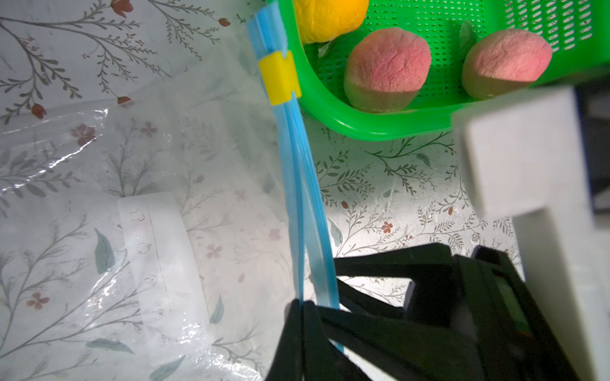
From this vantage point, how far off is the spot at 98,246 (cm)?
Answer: 17.5 centimetres or so.
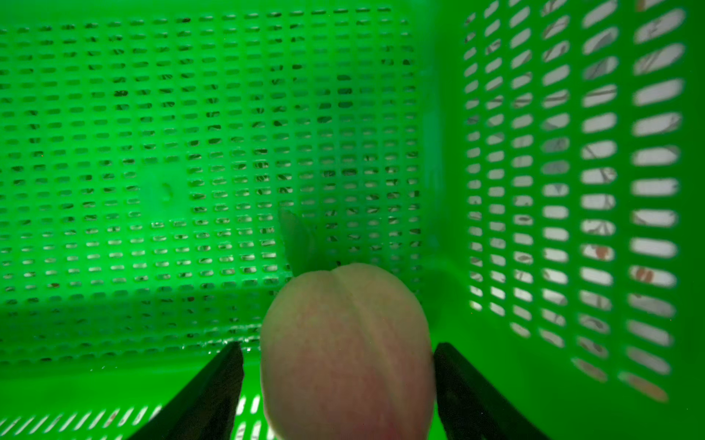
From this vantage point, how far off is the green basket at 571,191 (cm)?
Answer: 8.4 centimetres or so.
